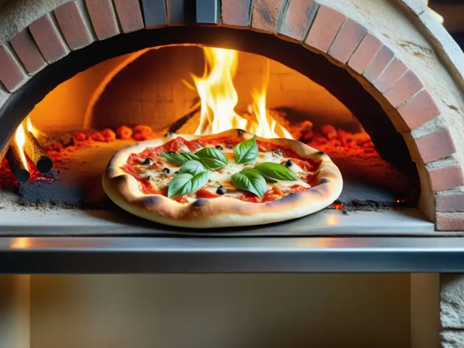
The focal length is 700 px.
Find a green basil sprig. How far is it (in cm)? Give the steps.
Pixel: (188, 179)
Edge pixels: (167, 195), (204, 168)
Span in pixels = √((204 - 167)² + (195 - 168)²) = 46 px
Real span ≈ 5.8 cm
Distance = focal length × real span / span in pixels = 700 × 5.8 / 46 = 88.3 cm
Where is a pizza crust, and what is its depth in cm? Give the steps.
Pixel: (221, 205)
Edge pixels: (106, 192), (340, 190)
Span in pixels = √((340 - 106)² + (192 - 190)²) = 234 px
Real span ≈ 28.5 cm
Distance = focal length × real span / span in pixels = 700 × 28.5 / 234 = 85.3 cm
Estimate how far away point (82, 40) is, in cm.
88.4
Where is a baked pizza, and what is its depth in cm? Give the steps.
Pixel: (221, 179)
Edge pixels: (103, 179), (340, 179)
Span in pixels = 340 - 103 = 237 px
Real span ≈ 30.9 cm
Distance = focal length × real span / span in pixels = 700 × 30.9 / 237 = 91.3 cm
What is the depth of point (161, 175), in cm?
94.4
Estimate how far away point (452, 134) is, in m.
0.921
